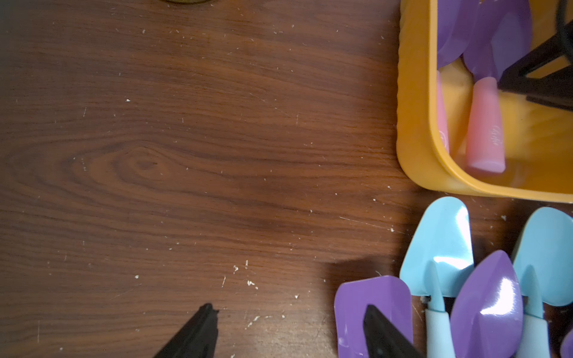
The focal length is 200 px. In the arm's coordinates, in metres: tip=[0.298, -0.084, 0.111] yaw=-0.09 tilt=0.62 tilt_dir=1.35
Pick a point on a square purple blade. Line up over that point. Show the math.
Square purple blade: at (372, 297)
Spot straight below the gripper: (277, 258)
Offset right in the picture ~ 0.082 m
Offset up in the picture ~ -0.030 m
Picture right, in the arm's axes = (cos(yaw), sin(yaw)) = (cos(-0.09), sin(-0.09)) = (0.996, -0.090)
Picture up, in the arm's axes = (-sin(yaw), cos(yaw)) = (0.090, 0.996)
Move = offset right * picture right + offset up * picture up = 0.082 * (0.996, -0.090) + (-0.030) * (0.090, 0.996) = (0.079, -0.037) m
New position = tip + move = (0.298, -0.084) + (0.079, -0.037) = (0.377, -0.121) m
Length of the move = sqrt(0.079**2 + (-0.037)**2) = 0.087 m
Lined up before the move (within 0.02 m)? 0.087 >= 0.02, so no
